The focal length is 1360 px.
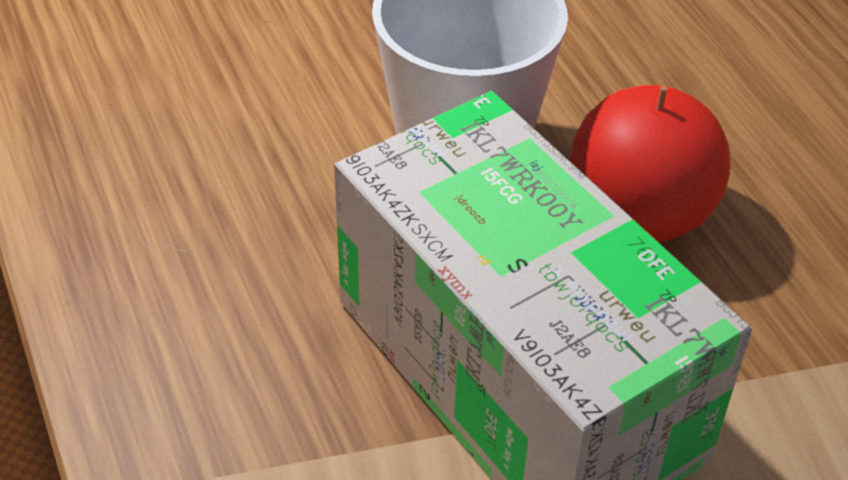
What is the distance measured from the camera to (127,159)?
564mm

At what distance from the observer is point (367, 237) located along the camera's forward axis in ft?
1.511

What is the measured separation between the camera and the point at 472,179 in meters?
0.453

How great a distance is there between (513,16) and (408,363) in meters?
0.155

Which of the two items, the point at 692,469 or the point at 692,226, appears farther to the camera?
the point at 692,226

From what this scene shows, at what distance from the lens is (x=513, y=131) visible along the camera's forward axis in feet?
1.538

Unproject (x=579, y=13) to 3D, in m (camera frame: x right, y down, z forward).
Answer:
(0.073, -0.106, 0.635)

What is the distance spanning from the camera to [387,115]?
1.919 feet

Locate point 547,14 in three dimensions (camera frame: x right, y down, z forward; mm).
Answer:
(48, -88, 528)

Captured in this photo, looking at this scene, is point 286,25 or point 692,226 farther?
point 286,25

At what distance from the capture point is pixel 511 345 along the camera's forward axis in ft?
1.331

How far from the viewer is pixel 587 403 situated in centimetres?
39.2

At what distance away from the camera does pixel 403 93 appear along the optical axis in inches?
20.23

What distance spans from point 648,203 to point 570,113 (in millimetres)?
98

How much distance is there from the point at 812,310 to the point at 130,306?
0.258m

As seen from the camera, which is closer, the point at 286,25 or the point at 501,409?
the point at 501,409

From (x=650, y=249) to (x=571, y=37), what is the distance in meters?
0.213
